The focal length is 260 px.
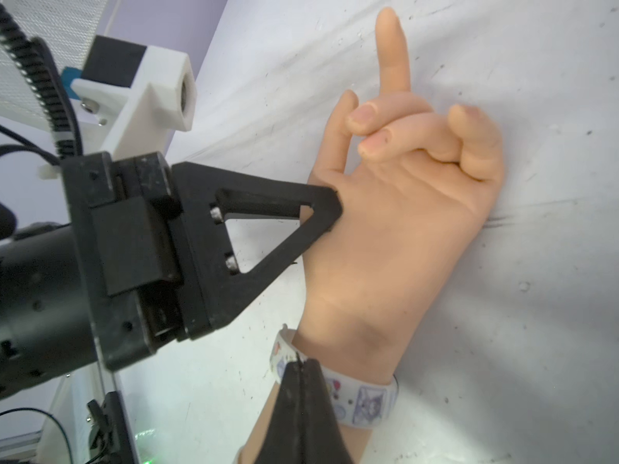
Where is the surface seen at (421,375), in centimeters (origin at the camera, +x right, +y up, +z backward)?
(5.6, -6.7, -13.3)

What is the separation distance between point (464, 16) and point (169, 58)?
0.570ft

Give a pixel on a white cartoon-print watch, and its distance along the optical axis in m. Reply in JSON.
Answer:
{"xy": [359, 395], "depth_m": 0.102}

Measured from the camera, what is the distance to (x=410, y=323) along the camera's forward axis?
0.119 m

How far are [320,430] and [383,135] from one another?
0.101 metres

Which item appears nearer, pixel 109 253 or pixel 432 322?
pixel 109 253

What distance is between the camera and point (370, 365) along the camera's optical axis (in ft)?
0.369

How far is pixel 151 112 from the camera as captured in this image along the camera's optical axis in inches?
5.11

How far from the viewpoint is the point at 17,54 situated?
89mm

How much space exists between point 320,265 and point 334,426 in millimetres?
70

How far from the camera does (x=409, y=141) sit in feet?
0.370

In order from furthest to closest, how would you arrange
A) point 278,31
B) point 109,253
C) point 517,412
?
point 278,31 → point 517,412 → point 109,253

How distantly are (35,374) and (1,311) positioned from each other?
25mm

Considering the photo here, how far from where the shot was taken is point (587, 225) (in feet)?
0.357

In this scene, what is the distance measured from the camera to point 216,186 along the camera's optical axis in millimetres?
108

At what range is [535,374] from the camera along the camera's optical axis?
10.9cm

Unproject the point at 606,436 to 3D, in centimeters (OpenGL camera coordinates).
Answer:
(10.3, -6.6, -9.6)

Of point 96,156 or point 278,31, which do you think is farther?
point 278,31
